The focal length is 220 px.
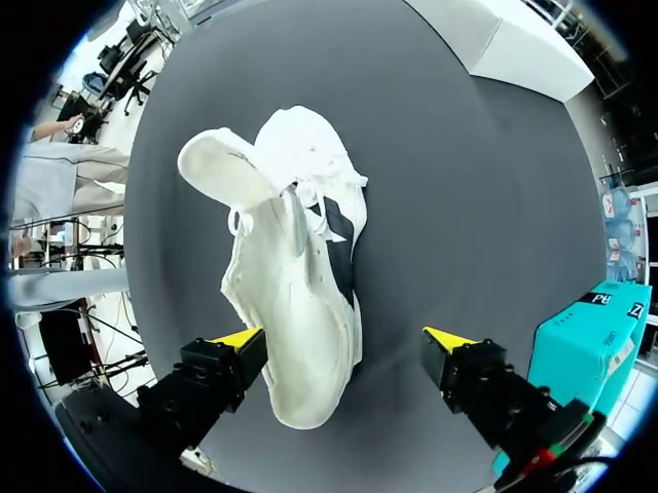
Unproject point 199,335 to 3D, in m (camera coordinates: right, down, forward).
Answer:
(-0.205, 0.117, 0.240)

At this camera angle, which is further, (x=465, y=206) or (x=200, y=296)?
(x=200, y=296)

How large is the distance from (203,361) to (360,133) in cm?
25.4

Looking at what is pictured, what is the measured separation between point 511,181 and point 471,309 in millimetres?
177

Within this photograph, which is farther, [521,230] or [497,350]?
[521,230]

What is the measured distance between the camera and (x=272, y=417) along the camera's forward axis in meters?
0.235

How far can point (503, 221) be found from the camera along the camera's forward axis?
21.3cm

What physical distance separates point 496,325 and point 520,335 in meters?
0.059

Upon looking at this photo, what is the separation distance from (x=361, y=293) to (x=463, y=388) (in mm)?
166

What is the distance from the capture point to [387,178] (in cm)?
22.3

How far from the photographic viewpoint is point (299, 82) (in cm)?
22.9

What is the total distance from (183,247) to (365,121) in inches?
11.46

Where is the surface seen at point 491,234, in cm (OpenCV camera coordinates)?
(17.6, -2.2, 21.4)

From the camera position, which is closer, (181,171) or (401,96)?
(181,171)

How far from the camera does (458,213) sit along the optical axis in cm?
21.7

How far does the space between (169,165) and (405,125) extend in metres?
0.360

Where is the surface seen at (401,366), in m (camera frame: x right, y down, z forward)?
(0.067, 0.133, 0.222)

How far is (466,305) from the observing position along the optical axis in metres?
0.217

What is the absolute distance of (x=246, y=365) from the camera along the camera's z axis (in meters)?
0.078

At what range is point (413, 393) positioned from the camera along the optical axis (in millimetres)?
222

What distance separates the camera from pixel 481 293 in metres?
0.215
